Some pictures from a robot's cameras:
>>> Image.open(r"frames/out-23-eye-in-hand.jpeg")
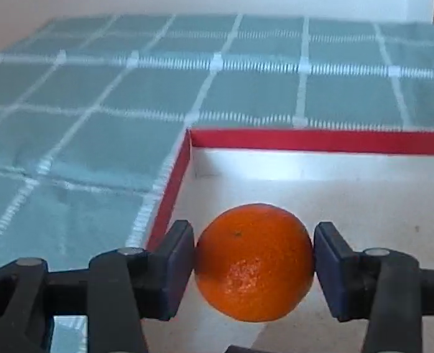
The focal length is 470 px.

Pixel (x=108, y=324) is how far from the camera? 3.0 in
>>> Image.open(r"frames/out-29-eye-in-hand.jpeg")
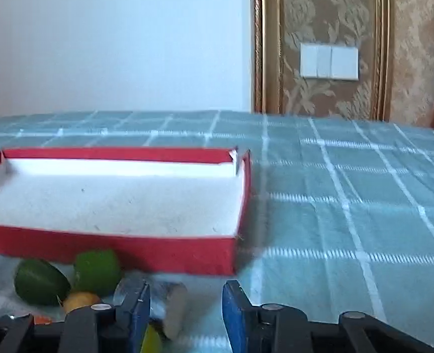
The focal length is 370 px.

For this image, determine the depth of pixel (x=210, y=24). 37.5 in
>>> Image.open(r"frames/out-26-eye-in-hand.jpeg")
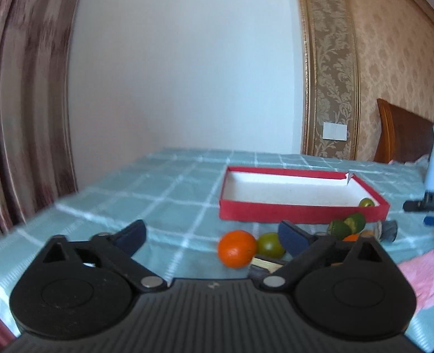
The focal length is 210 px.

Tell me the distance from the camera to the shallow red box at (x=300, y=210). 11.4 in
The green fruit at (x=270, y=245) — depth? 8.5 in
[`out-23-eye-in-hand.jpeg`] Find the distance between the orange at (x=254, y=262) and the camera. 5.2 in
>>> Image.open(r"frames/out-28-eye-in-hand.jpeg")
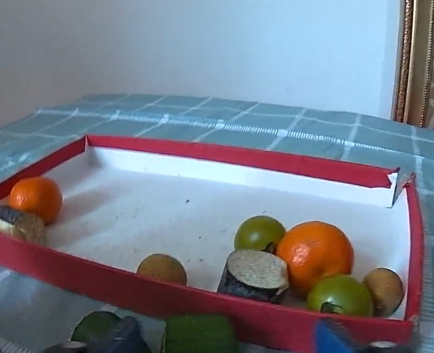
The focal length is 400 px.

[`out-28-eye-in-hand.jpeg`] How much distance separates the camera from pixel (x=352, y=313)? 6.9 in
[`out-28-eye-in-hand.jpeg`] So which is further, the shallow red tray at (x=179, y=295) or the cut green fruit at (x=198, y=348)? the shallow red tray
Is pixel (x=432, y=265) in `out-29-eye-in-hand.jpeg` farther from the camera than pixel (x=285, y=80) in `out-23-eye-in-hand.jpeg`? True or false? false
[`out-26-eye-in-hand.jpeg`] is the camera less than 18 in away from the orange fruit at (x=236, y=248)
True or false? true
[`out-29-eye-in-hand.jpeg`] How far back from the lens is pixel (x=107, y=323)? 3.7 in
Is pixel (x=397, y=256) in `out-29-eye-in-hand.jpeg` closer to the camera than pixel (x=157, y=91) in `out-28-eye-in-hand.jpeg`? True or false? true
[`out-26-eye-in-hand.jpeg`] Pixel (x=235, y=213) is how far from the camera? 12.1 in
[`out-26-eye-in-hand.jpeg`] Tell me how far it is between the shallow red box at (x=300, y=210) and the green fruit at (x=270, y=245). 4.1 in
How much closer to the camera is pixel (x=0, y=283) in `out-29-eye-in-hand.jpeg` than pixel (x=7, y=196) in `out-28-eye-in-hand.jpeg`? 2.4 in
